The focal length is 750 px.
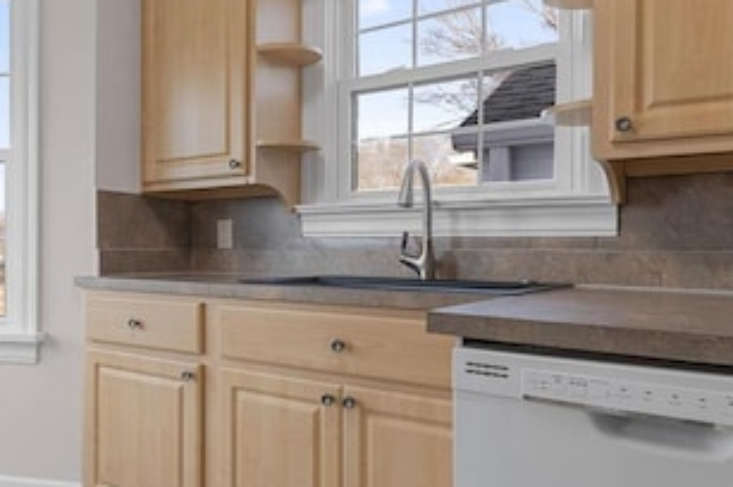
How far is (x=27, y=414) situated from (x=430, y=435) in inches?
69.9

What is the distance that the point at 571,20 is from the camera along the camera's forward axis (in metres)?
2.47

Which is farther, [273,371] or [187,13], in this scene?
[187,13]

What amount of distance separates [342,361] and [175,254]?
1.37 metres

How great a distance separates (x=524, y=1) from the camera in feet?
8.47

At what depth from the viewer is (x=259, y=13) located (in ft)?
8.94

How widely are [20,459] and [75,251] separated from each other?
0.89 m

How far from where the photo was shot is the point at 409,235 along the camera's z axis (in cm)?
268

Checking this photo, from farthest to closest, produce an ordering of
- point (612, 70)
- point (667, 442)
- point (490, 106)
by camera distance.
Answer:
point (490, 106), point (612, 70), point (667, 442)

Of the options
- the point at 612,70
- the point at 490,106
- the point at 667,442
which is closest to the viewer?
the point at 667,442

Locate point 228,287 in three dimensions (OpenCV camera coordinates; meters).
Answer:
(-0.44, 0.14, 2.29)

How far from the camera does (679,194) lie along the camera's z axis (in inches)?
88.9

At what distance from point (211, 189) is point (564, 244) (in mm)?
1319

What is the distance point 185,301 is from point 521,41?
54.0 inches

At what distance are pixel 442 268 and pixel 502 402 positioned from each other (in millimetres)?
1332

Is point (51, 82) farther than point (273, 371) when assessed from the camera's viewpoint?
Yes

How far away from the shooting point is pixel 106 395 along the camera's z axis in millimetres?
2611

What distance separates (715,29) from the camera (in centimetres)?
188

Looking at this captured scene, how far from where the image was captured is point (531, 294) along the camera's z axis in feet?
6.44

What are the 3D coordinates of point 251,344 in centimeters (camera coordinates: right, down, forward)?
(-35, 31, 224)

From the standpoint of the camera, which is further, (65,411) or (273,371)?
(65,411)

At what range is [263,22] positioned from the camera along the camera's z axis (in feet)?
9.00

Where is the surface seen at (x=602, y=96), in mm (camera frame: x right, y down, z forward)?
(553, -355, 2008)
